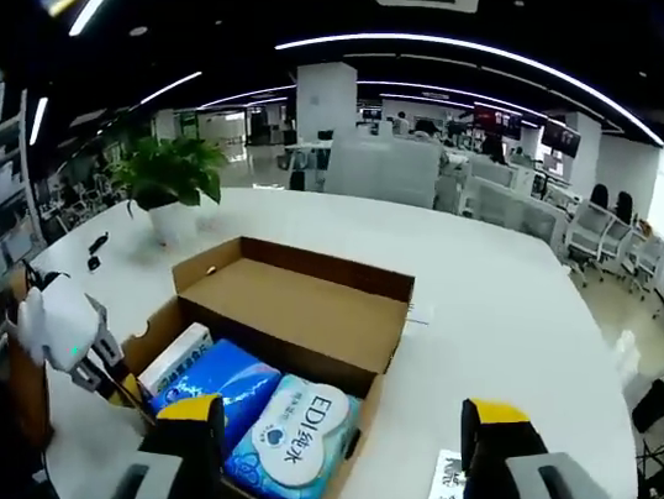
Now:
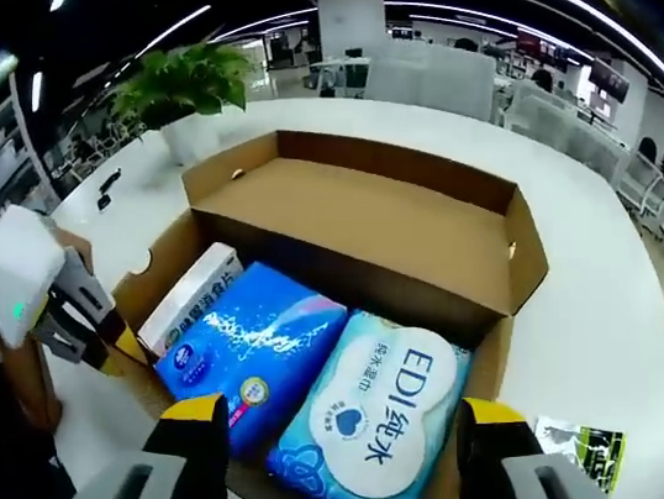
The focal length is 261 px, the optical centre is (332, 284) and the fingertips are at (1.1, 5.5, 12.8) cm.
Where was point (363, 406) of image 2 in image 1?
[284, 428]
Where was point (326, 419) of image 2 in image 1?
[261, 434]
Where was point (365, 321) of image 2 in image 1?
[291, 380]
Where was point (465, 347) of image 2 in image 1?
[359, 396]
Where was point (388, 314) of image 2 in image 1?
[306, 375]
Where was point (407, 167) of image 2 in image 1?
[334, 271]
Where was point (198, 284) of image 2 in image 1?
[182, 350]
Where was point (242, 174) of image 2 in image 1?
[215, 271]
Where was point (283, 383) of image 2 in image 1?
[237, 416]
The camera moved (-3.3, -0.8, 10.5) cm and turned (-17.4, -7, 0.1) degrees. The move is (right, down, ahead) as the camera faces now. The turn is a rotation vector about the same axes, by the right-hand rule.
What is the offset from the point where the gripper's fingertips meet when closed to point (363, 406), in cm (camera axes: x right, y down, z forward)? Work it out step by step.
Same point in image 1: (284, 428)
Lens distortion: too large to triangulate
Estimated depth ≈ 13.7 cm
Right of the camera ≈ 1.8 cm
Down from the camera ≈ 7.0 cm
Offset = (right, down, depth) - fingertips = (1.8, 7.0, 13.7) - (1.1, 5.5, 12.8) = (0.7, 1.5, 0.9) cm
Is that point where the fingertips would close? maybe
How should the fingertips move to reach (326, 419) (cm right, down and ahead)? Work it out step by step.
Same point in image 1: (261, 434)
Lens distortion: too large to triangulate
Estimated depth ≈ 13.5 cm
Right of the camera ≈ -0.3 cm
Down from the camera ≈ 7.7 cm
Offset = (right, down, depth) - fingertips = (-0.3, 7.7, 13.5) - (1.1, 5.5, 12.8) = (-1.4, 2.2, 0.7) cm
Is that point where the fingertips would close? no
